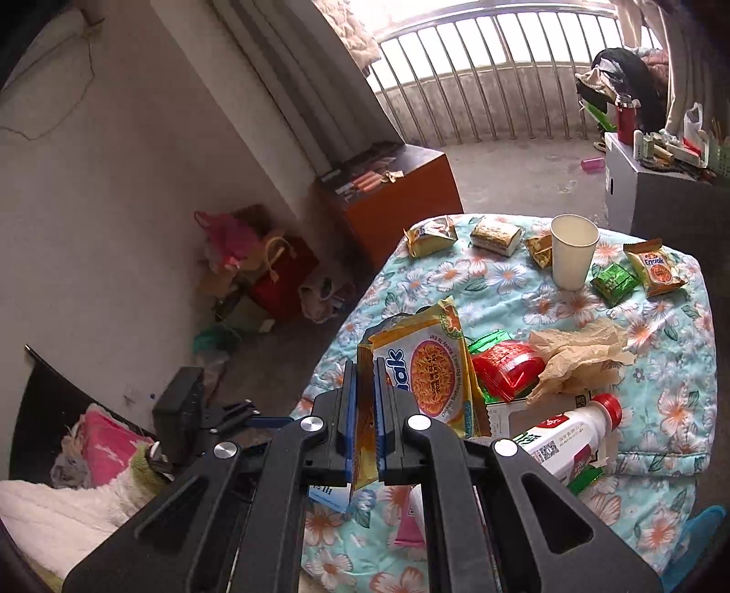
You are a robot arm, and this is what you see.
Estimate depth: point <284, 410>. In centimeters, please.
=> 103.2
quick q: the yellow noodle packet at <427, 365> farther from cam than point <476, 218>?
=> no
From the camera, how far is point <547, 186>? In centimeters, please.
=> 117.1
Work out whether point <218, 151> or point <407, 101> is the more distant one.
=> point <407, 101>
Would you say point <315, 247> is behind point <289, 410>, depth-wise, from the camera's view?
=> yes
